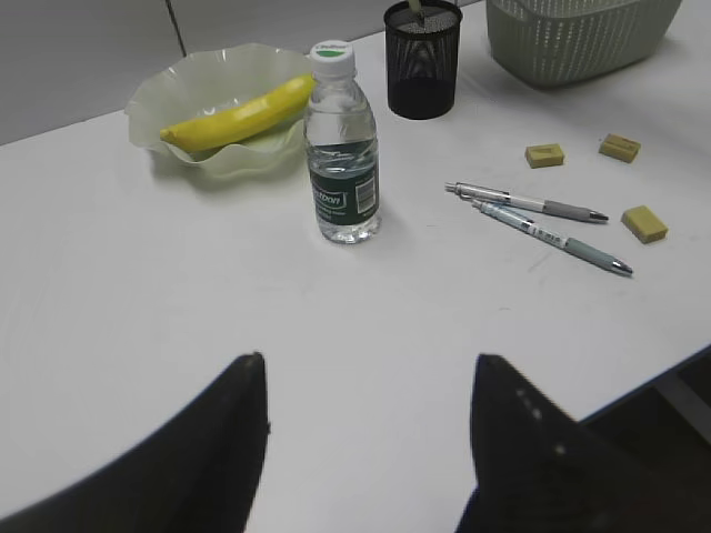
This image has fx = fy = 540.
Question: I'm trying to figure out if the point at [103, 132] or the point at [112, 374] is closer to the camera. Which?
Answer: the point at [112, 374]

Question: I'm trying to figure out if the point at [421, 402] or the point at [313, 289] is closer to the camera. Which?
Answer: the point at [421, 402]

Question: I'm trying to figure out if the point at [304, 269] or the point at [362, 76] is closer to the camera. Which?
Answer: the point at [304, 269]

Question: Distance of the point at [307, 247] from camera < 27 cm?
Answer: no

Question: Estimate the distance that separates the point at [103, 132] and the point at [112, 374]. (Unit: centimeters)
Answer: 34.0 cm

Question: Find the distance between the point at [421, 402] and the point at [313, 289]. (Unit: centimeters)
Answer: 13.4 cm

